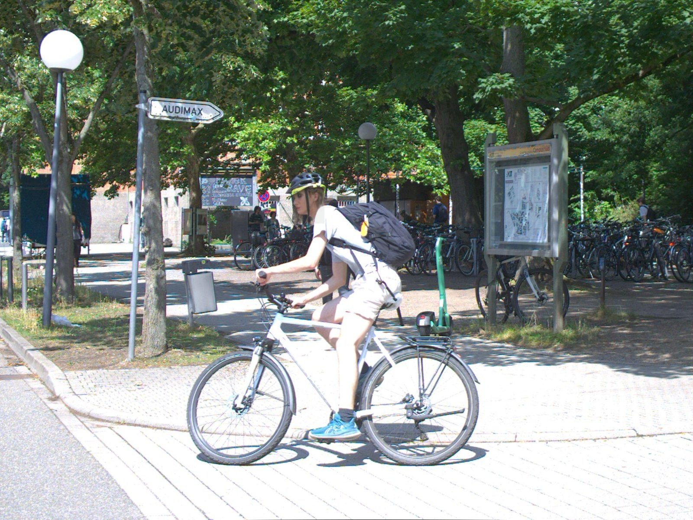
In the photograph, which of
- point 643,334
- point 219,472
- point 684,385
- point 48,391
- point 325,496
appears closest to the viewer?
point 325,496

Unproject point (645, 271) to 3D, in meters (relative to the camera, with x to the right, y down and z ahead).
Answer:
(5.57, 0.21, 27.65)

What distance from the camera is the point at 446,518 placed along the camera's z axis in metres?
7.58

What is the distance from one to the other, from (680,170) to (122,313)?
34695 millimetres

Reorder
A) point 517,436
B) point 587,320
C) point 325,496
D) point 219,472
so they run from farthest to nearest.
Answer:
point 587,320 > point 517,436 > point 219,472 > point 325,496

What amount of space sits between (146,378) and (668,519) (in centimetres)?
727

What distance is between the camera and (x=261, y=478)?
8.77 metres

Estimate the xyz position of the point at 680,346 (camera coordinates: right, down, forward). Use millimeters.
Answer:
(3342, 853, 14811)

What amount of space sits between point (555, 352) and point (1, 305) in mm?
12938

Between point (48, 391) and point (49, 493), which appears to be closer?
point (49, 493)

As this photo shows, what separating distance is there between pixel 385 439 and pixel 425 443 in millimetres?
236

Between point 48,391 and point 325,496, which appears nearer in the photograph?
point 325,496

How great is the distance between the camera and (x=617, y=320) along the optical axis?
17.8m

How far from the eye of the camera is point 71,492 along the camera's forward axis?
845cm

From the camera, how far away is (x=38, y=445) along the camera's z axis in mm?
10159

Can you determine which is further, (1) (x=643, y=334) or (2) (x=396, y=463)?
(1) (x=643, y=334)

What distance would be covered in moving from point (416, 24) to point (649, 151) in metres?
23.2

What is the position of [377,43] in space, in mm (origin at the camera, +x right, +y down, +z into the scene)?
(479, -3395, 23375)

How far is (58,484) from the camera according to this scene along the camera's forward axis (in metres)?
8.62

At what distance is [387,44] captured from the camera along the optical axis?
23.5 metres

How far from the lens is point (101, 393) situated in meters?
13.2

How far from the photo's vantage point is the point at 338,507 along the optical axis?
25.8 feet

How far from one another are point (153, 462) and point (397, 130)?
1699 inches
